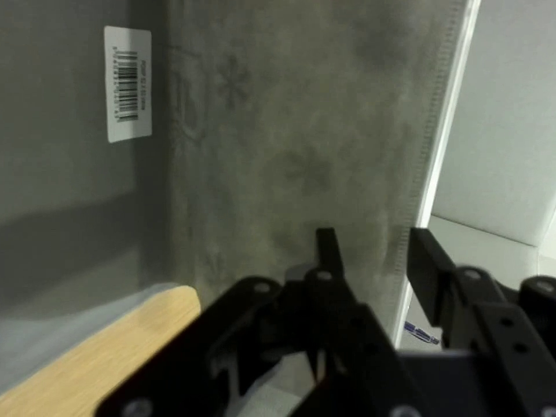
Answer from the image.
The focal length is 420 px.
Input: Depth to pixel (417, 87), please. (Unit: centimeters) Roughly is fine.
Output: roughly 16 centimeters
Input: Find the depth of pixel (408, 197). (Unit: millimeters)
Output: roughly 171 millimeters
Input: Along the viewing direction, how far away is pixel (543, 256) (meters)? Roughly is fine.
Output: roughly 1.26 meters
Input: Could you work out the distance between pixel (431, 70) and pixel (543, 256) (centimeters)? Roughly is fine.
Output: roughly 135 centimeters
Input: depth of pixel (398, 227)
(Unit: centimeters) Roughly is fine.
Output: roughly 18 centimeters
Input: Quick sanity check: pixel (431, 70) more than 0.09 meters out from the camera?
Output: yep
